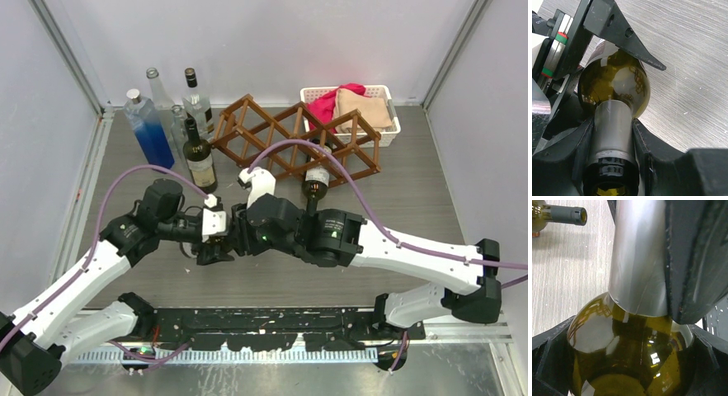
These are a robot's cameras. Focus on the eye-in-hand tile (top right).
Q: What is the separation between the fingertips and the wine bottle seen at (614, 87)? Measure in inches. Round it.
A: 1
